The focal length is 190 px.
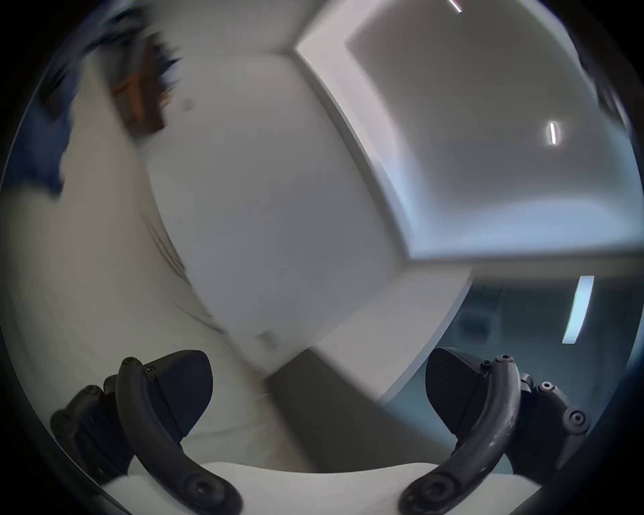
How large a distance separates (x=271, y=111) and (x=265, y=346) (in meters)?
2.09

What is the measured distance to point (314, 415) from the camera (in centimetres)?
81.3

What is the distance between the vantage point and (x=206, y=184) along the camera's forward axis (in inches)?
47.15

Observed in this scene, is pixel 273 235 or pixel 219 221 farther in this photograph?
pixel 273 235

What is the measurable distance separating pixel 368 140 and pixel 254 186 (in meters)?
1.40

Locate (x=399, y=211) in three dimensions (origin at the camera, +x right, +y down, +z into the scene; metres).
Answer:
(0.868, -0.529, 1.982)

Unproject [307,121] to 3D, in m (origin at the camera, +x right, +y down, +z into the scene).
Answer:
(-0.148, -1.366, 1.580)

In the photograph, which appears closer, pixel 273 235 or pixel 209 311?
pixel 209 311

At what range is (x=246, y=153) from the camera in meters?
1.33

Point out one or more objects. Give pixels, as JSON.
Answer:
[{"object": "blue shirt", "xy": [35, 147]}]

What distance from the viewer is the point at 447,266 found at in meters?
1.58

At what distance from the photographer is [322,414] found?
0.80 meters

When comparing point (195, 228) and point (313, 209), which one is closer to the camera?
point (195, 228)

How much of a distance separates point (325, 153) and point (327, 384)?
1.91 metres

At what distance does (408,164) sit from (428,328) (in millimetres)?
1633

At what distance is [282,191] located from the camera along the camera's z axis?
147.8cm

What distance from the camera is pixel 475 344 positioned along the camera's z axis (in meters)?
2.20

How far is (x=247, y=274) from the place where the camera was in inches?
53.17
